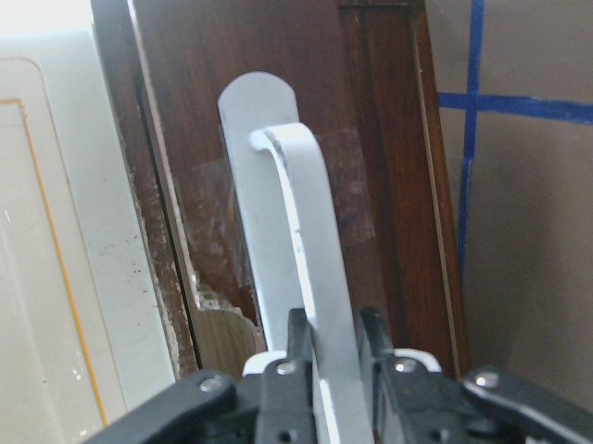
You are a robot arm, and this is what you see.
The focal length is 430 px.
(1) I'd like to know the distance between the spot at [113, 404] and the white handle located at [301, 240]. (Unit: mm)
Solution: 181 mm
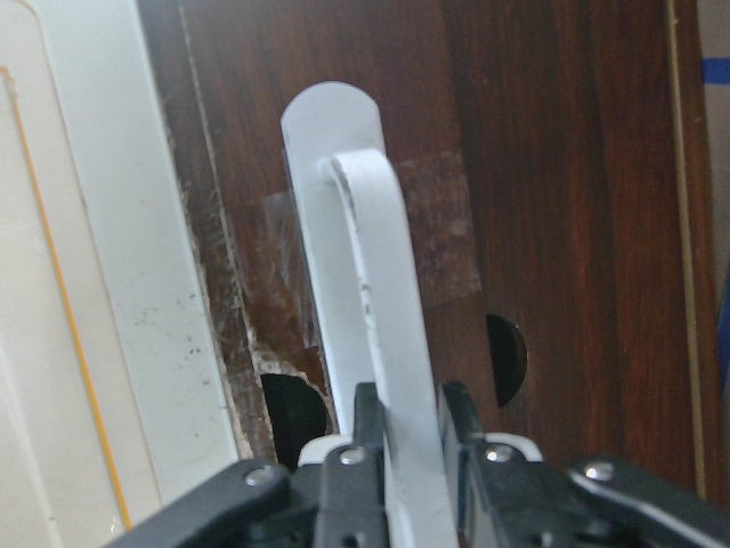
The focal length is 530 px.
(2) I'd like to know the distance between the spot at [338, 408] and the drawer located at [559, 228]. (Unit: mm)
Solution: 109 mm
